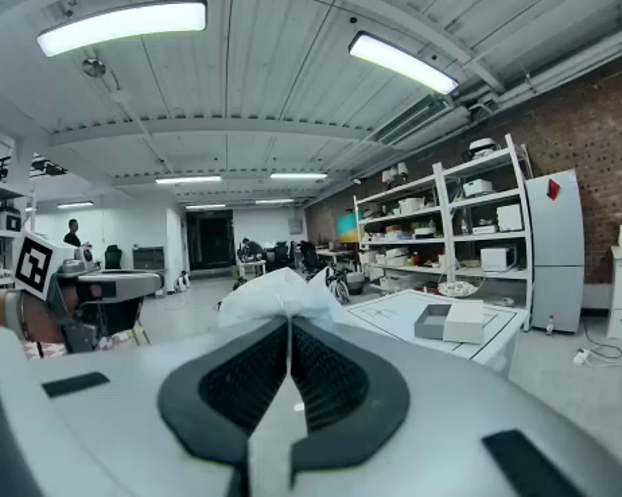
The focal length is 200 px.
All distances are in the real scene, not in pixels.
| measured distance the spot at pixel (342, 201) to the spot at pixel (469, 121) | 3.8 metres |
| 3D dist the spot at pixel (206, 302) to the spot at pixel (142, 222) | 2.8 metres |
| the spot at pixel (228, 104) ↔ the spot at pixel (418, 119) distance | 2.5 metres |
| camera depth of the spot at pixel (342, 201) | 5.7 metres |
| the spot at pixel (206, 302) camera depth | 4.3 metres |
| the spot at pixel (469, 121) camera distance | 2.2 metres |
| camera-to-spot at pixel (370, 113) distance | 2.5 metres |
